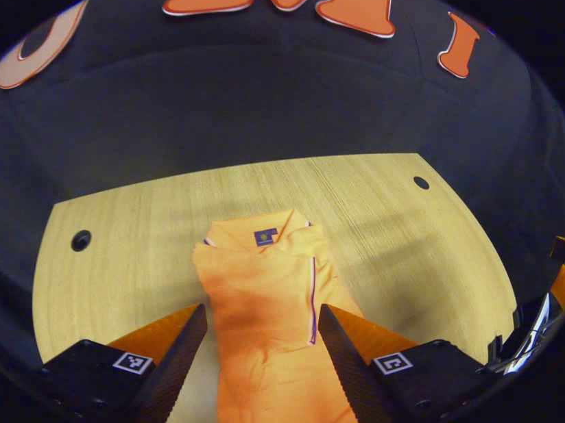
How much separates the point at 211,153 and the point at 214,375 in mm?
443

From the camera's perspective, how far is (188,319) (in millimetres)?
111

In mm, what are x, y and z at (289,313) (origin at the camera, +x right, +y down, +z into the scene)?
(13, 162, 278)

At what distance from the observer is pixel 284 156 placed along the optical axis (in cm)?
47.8

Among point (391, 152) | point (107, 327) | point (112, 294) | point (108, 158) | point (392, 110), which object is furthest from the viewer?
point (391, 152)

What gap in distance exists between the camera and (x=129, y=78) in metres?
0.209

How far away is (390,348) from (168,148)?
0.446 m

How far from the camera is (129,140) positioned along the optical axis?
1.011 feet

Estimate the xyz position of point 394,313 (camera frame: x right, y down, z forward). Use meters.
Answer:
(0.185, 0.181, 0.283)

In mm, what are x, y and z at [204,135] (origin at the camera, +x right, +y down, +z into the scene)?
(-139, -161, 362)

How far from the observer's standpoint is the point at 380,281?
0.325m

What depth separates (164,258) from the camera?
1.077ft

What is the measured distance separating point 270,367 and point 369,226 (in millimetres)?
330

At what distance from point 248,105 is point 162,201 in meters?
0.279

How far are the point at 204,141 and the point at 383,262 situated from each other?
412 mm

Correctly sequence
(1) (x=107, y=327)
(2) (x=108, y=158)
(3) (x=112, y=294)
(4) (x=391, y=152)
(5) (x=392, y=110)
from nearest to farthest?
1. (1) (x=107, y=327)
2. (3) (x=112, y=294)
3. (2) (x=108, y=158)
4. (5) (x=392, y=110)
5. (4) (x=391, y=152)

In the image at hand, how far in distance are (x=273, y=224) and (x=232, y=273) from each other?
0.416ft

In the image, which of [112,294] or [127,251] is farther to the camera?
[127,251]

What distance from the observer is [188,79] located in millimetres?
254

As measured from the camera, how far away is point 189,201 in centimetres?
42.0

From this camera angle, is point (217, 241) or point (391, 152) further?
point (391, 152)

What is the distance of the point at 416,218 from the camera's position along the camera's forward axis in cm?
41.9
